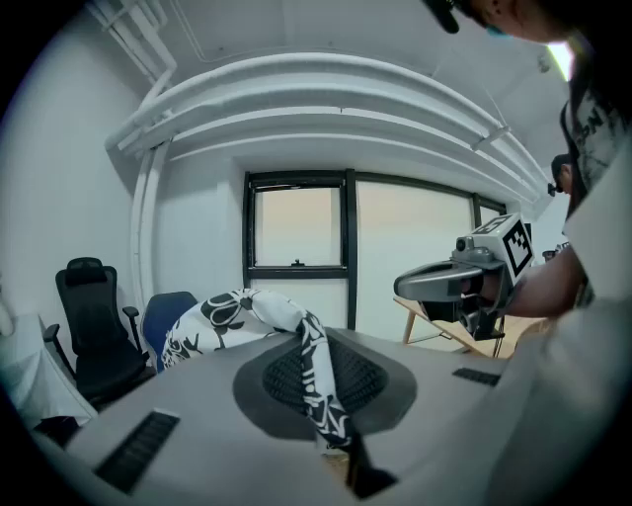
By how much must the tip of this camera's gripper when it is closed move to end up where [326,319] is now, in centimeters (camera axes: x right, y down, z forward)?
(7.7, 51.7, 109.8)

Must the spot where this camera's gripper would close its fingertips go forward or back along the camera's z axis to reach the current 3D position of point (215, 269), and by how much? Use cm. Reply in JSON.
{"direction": "forward", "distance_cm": 77.5}

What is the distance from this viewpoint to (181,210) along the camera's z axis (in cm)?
87.1

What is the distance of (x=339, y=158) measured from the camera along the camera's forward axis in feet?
3.318

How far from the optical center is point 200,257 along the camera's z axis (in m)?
0.882

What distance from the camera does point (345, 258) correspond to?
3.881 feet

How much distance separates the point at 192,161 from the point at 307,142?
91.7 cm

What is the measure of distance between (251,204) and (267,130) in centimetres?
55.7

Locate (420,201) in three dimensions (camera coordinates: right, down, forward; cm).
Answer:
(94.0, -47.1, 115.2)

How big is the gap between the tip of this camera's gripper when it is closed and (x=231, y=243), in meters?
0.954

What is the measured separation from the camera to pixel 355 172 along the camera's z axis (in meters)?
1.137

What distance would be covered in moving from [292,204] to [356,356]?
123.7cm

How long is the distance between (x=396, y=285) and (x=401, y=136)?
121.4 cm

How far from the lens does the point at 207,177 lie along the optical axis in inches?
34.01

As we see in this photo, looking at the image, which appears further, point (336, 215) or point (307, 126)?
point (336, 215)

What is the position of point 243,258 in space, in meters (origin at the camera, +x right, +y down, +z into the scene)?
(-0.555, 0.041, 1.068)

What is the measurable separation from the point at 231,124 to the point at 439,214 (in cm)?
189.6

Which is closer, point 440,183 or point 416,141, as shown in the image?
point 416,141

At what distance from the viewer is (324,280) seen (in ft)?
3.921

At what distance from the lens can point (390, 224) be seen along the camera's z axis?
115.6 cm

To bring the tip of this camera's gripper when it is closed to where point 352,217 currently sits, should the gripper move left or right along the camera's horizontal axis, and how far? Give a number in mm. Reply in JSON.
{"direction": "right", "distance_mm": 273}

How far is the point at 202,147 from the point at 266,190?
2.080 feet

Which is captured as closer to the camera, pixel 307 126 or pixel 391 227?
pixel 307 126

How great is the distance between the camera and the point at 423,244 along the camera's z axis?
3.828 ft

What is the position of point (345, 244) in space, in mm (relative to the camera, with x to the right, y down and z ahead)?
(230, -67, 1178)
